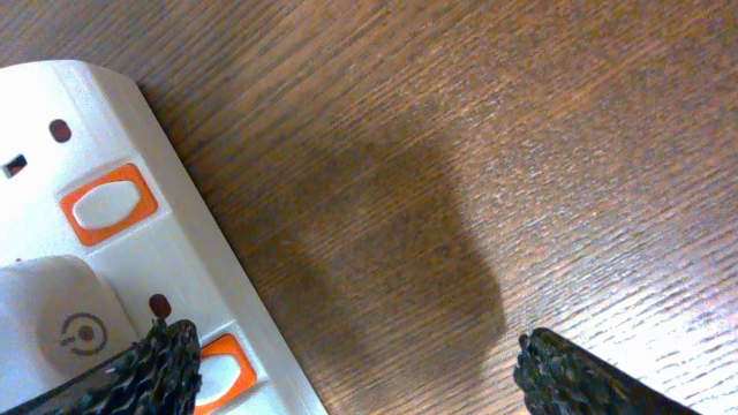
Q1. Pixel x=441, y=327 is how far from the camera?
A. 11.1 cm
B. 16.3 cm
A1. A

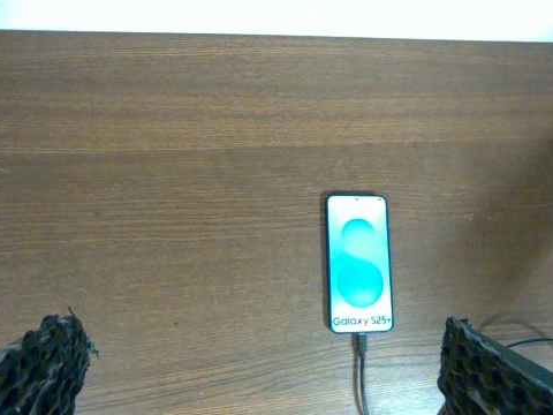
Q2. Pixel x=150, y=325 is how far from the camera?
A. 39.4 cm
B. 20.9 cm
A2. A

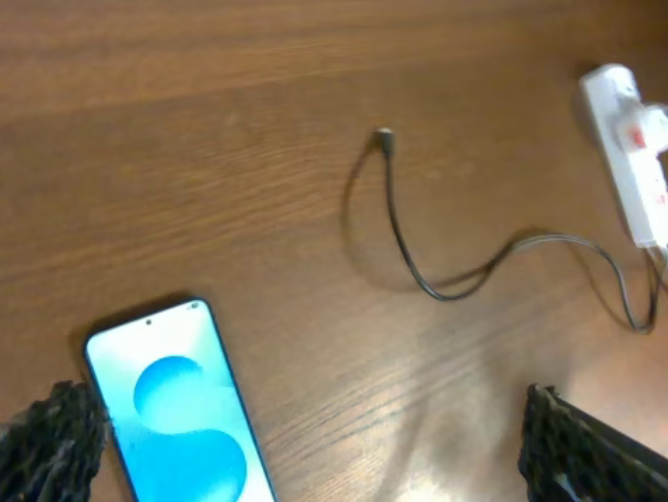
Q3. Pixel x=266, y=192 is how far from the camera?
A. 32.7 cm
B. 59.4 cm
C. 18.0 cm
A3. A

